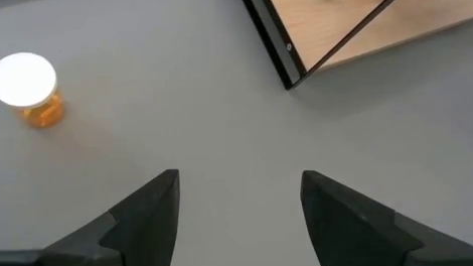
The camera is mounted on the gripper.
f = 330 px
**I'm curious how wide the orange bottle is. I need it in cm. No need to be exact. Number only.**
4

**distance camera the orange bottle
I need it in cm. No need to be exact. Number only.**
24

